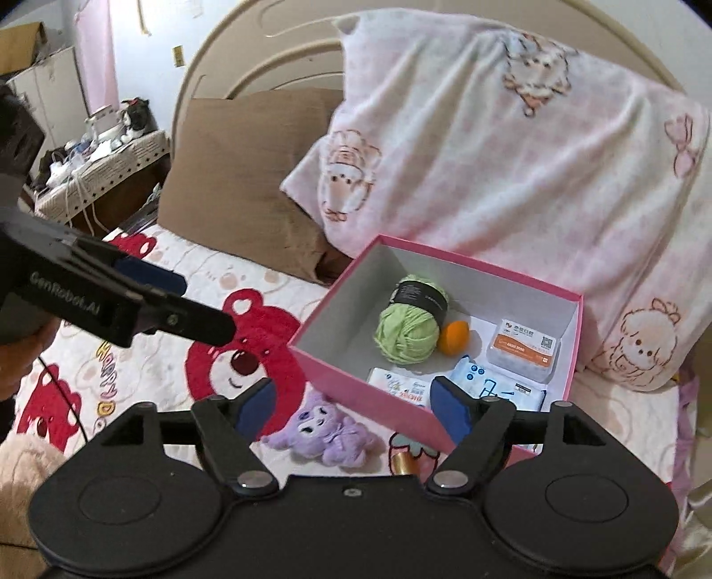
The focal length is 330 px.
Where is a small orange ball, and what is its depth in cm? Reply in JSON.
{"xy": [453, 338], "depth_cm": 40.2}
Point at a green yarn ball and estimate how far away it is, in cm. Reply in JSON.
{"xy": [406, 336], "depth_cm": 38.6}
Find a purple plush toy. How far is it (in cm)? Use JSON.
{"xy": [322, 431], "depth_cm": 35.2}
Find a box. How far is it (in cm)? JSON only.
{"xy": [334, 348], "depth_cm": 43.8}
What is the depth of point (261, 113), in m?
0.553
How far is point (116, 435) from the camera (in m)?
0.064
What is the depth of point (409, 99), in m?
0.347
